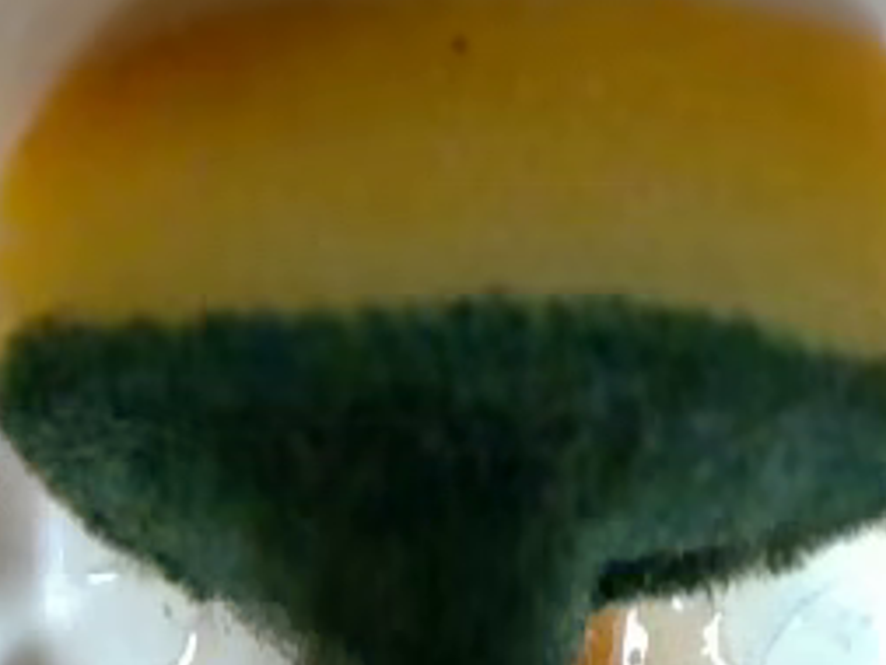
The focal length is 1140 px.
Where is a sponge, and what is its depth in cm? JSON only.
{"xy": [495, 327], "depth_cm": 6.6}
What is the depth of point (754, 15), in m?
0.07
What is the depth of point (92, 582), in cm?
9.3
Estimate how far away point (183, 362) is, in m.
0.07
